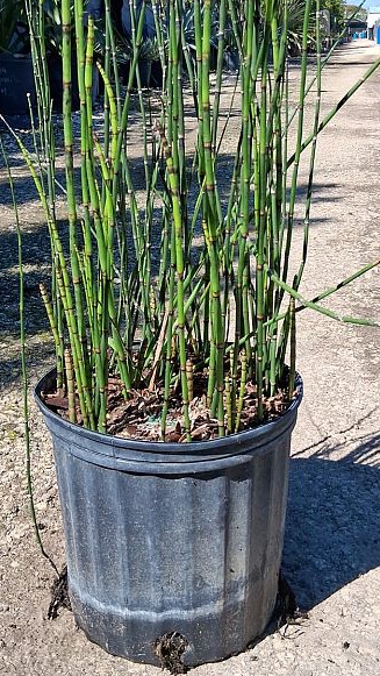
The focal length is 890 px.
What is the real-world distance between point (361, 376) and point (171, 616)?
1.06 m

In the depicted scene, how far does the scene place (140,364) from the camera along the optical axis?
1315mm

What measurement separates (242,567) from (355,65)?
702 inches

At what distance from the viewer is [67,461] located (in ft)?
3.92

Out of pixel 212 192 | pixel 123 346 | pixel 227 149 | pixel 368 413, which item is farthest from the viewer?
pixel 227 149

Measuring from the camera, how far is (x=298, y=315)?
2598 mm

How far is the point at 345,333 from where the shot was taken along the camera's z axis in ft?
8.03

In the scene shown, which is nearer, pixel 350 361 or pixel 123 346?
pixel 123 346

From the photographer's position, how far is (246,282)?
120cm

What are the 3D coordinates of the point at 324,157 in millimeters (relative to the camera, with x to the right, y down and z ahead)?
(828, -1104, 5419)

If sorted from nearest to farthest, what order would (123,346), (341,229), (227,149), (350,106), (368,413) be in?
(123,346)
(368,413)
(341,229)
(227,149)
(350,106)

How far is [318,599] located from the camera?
139 centimetres

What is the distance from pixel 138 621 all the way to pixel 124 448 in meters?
0.28

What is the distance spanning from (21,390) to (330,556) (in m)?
0.84

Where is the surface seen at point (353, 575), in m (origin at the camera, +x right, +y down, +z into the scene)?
(0.26, 0.37, 1.45)

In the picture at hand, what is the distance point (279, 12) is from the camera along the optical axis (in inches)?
43.4

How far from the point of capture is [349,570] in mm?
1460

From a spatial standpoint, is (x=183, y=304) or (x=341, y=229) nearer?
(x=183, y=304)

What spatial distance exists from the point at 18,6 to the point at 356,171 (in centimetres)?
274

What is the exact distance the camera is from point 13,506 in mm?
1611

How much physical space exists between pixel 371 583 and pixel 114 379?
510 mm

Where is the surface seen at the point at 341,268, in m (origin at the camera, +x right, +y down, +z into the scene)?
(0.50, -0.23, 2.98)
